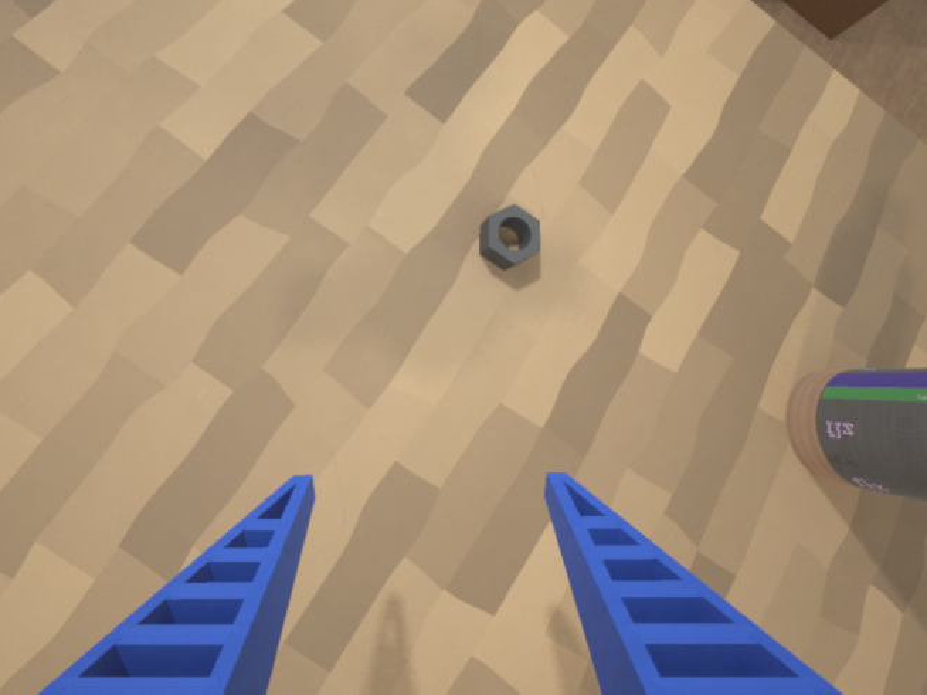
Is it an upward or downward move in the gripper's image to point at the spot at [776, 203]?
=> up
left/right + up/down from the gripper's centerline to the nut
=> right 4.7 cm; up 4.0 cm
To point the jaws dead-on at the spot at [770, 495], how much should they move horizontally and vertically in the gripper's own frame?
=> right 17.6 cm; down 8.8 cm
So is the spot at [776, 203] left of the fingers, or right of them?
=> right
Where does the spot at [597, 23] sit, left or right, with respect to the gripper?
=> right
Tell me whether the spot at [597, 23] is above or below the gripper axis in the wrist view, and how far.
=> up 14.3 cm
